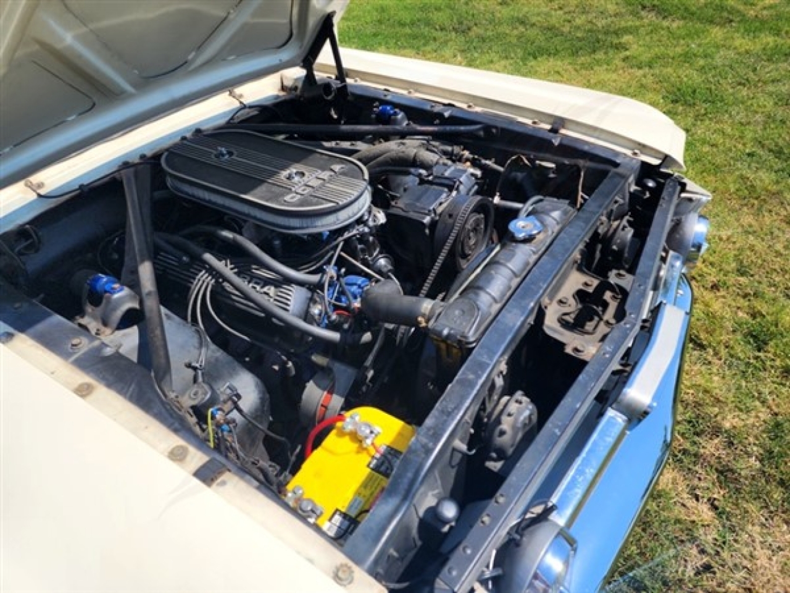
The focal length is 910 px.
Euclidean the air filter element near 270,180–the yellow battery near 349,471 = 2.1 ft.
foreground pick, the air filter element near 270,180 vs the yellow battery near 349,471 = The yellow battery.
